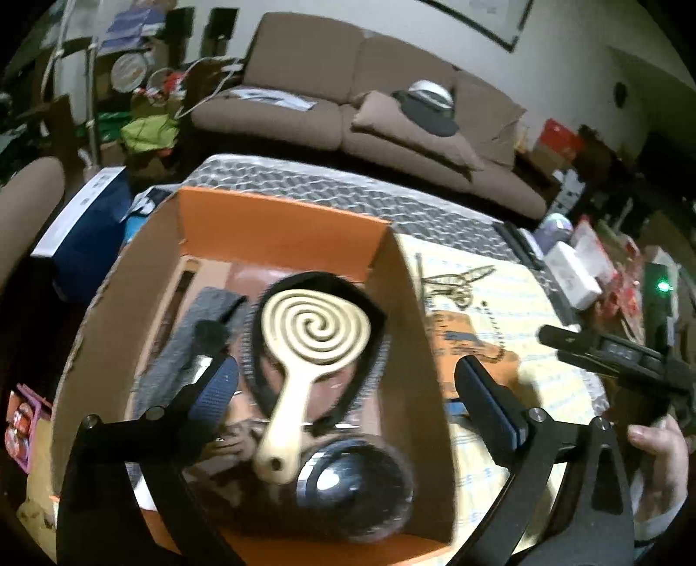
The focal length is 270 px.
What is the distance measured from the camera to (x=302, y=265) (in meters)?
0.307

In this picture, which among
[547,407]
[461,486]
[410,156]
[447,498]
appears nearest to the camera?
[447,498]

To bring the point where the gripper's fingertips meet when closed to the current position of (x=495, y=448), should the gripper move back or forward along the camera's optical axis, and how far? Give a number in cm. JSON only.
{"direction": "back", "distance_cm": 6.3}

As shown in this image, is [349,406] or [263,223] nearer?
[349,406]

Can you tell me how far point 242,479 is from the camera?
0.463ft

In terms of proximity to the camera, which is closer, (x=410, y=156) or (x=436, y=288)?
(x=436, y=288)

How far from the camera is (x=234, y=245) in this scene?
28.1 cm

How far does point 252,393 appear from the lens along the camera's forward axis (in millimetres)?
185

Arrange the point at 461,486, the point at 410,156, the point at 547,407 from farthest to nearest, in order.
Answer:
the point at 410,156
the point at 547,407
the point at 461,486

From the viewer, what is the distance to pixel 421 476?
0.149 meters

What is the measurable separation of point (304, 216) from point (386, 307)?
0.123 metres

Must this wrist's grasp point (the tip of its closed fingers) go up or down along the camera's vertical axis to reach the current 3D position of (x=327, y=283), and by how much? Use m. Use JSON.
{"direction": "up", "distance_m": 0.033}

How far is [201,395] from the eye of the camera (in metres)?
0.077

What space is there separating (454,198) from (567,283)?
0.725 m

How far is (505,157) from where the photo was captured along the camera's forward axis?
1388 mm

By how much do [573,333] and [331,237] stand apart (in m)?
0.257

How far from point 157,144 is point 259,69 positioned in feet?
2.236

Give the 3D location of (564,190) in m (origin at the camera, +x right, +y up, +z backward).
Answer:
(1.666, 0.688, -1.458)

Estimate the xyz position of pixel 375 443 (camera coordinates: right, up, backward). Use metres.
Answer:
(0.020, -0.109, -0.156)

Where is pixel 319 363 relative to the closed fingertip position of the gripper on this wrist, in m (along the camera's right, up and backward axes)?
(-0.022, -0.033, -0.083)

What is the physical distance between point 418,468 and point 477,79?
1.926m

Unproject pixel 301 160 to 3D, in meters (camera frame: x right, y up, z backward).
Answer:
(-0.170, 0.462, -0.943)

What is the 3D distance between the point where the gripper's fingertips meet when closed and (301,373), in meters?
0.086

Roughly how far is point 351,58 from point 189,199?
1.414 meters

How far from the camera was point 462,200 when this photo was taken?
43.98 inches

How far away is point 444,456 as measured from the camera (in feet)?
0.455

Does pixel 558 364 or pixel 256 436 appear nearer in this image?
pixel 256 436
